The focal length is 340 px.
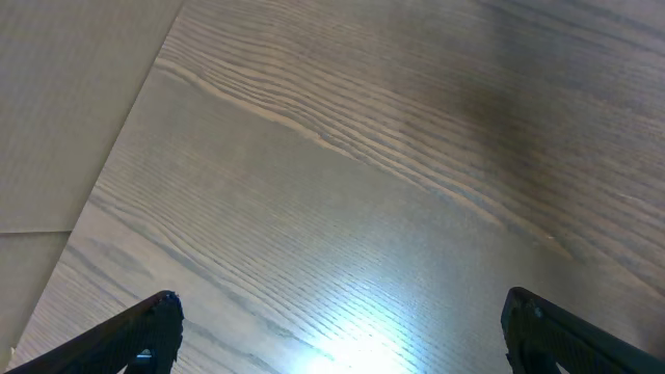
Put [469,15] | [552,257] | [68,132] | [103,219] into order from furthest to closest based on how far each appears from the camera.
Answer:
1. [103,219]
2. [68,132]
3. [469,15]
4. [552,257]

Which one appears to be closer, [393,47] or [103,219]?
[393,47]

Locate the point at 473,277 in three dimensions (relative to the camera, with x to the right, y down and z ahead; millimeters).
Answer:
(129, 84, 314)

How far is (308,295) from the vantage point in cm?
34.7

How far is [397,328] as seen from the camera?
1.061 feet

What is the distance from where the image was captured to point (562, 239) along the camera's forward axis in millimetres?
301

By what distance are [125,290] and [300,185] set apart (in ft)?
0.82

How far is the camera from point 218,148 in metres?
0.39

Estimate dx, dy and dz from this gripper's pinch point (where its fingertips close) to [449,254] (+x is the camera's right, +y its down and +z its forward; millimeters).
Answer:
(110, 29, 226)

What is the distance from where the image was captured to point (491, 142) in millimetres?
324

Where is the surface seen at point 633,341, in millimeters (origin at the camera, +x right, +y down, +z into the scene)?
(250, 129, 280)

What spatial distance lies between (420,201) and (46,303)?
1.560 ft

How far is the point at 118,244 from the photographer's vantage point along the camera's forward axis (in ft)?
1.33

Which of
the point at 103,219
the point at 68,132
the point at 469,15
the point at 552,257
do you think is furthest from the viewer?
the point at 103,219

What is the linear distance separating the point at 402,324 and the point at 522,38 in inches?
11.92

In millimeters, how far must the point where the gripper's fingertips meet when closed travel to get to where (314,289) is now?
262

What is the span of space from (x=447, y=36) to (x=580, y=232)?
227 millimetres

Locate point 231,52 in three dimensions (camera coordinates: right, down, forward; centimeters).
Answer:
(-12.5, -16.3, 40.4)

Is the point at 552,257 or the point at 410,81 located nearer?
the point at 552,257

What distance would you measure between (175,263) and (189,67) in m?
0.24

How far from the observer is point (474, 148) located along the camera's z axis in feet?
1.07

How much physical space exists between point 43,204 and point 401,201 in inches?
16.10

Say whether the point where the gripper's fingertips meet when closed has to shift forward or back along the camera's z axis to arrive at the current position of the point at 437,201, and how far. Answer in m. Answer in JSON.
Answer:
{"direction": "forward", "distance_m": 0.234}

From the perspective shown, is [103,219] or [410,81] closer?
[410,81]

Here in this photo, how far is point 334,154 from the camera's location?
1.178ft

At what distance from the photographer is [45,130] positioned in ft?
1.18

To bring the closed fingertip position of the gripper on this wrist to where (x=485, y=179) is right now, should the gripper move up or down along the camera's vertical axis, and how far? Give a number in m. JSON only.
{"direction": "up", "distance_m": 0.042}
